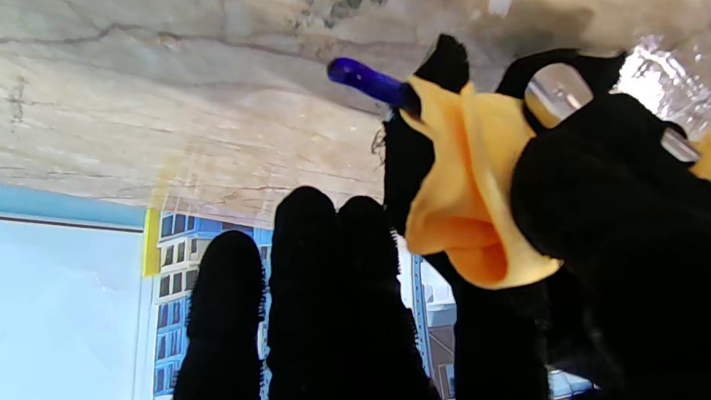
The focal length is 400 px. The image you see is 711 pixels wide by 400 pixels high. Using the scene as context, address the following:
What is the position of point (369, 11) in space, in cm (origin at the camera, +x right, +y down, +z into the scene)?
(0.5, -5.7, 12.3)

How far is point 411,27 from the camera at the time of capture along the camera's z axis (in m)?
0.127

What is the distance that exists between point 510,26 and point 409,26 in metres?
0.032

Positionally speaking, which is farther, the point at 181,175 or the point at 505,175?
the point at 181,175

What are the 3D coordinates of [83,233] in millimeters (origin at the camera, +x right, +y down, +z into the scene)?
(-240, 30, 375)

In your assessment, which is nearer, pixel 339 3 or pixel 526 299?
pixel 526 299

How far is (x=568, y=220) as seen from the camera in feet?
0.236

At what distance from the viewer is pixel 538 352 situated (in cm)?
9.9

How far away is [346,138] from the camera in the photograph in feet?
0.692

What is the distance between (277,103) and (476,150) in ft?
0.384

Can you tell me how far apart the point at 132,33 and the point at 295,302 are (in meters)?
0.112

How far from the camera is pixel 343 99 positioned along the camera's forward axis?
173 mm

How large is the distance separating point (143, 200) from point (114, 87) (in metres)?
0.208

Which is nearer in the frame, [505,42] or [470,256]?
[470,256]

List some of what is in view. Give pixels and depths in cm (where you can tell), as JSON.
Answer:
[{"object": "blue glass rod", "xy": [369, 84]}, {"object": "yellow cloth", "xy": [468, 180], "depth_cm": 8.9}]

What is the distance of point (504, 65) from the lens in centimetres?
14.1

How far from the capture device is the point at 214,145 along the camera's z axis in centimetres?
23.4

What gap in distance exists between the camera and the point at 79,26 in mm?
143
